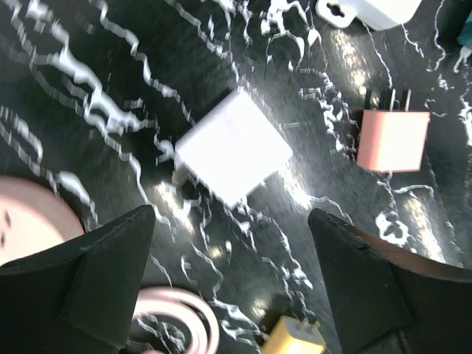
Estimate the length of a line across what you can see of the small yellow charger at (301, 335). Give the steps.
Actual size ≈ 4.7 cm
Edge pixels: (270, 335), (321, 335)
Apparent size = 321 − 270 = 51 px
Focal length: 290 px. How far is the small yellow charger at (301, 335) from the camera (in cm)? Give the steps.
Distance = focal length × actual size ÷ apparent size = 290 × 4.7 ÷ 51 = 26.7 cm
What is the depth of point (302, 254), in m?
0.25
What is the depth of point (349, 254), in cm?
10.4
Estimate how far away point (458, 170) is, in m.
0.25
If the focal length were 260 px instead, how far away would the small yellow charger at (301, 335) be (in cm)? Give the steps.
Distance = focal length × actual size ÷ apparent size = 260 × 4.7 ÷ 51 = 24.0 cm
